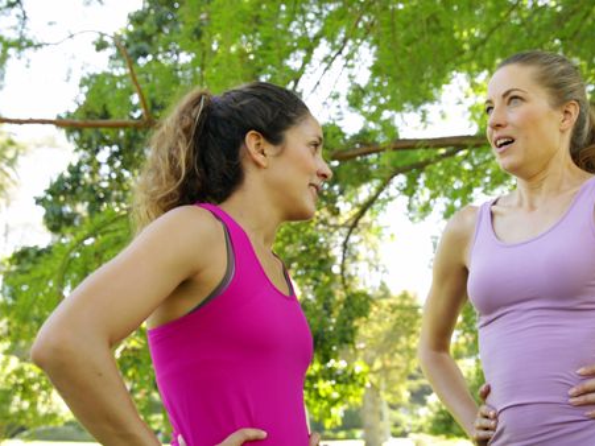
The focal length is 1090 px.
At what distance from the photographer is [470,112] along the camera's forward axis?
8085 mm

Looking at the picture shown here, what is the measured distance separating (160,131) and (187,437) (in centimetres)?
72

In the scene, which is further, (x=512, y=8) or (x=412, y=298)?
(x=412, y=298)

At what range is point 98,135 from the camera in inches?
430

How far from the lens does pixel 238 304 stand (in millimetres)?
2166

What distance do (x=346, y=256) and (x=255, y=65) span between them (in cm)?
308

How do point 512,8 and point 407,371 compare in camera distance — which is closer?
point 512,8

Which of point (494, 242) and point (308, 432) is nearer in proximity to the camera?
point (308, 432)

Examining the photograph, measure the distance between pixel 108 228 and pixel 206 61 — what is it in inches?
44.3

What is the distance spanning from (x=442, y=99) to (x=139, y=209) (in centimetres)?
478

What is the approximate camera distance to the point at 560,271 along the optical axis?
2.63m

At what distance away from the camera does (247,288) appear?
2.19m

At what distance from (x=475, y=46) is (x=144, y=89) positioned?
2049mm

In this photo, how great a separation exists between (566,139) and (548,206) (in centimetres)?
24

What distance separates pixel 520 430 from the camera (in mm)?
2699

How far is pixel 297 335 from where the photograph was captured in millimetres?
2266

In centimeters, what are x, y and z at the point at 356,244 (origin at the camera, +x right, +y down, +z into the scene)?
(48, 18, 885)

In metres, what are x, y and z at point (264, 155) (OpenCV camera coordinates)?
(-0.07, -0.15, 2.46)

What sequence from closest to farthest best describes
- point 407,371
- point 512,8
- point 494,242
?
1. point 494,242
2. point 512,8
3. point 407,371

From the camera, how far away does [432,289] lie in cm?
329

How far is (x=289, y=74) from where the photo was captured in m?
5.60

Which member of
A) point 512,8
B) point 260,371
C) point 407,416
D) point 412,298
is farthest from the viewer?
point 407,416

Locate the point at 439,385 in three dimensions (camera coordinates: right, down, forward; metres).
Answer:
(0.44, 0.50, 3.34)
